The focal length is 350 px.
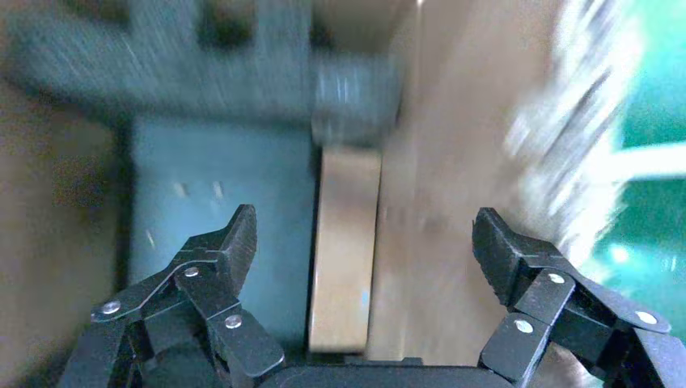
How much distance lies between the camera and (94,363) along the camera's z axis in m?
0.073

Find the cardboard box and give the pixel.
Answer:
(346, 243)

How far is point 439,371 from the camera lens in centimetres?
7.0

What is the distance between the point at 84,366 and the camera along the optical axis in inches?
2.87

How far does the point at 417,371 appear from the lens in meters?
0.071
